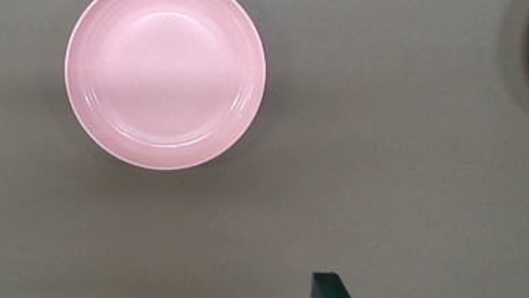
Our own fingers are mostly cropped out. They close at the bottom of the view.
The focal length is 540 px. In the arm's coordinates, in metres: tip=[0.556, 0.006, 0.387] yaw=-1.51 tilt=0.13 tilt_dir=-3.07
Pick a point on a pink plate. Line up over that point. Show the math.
Pink plate: pixel (164, 57)
Spot straight below the gripper: (177, 61)
Offset right in the image ≈ -0.014 m
Offset up in the image ≈ 0.005 m
Image right, in the arm's axes = (cos(yaw), sin(yaw)) = (cos(-1.51), sin(-1.51)) = (0.061, -0.998)
Image up, in the arm's axes = (-sin(yaw), cos(yaw)) = (0.998, 0.061)
Move = offset right · image right + offset up · image up = -0.014 · (0.061, -0.998) + 0.005 · (0.998, 0.061) = (0.004, 0.014) m
Goal = tip + move = (0.556, 0.006) + (0.004, 0.014) = (0.560, 0.020) m
Distance to move = √(0.004² + 0.014²) = 0.015 m
Lined up before the move (within 0.02 m)? 0.015 < 0.02, so yes
